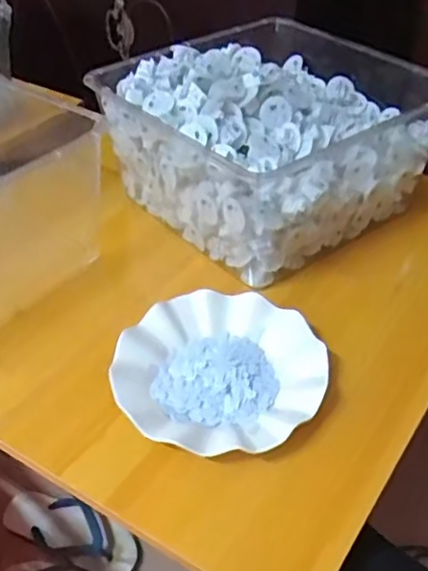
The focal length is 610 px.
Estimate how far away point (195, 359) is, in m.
0.529
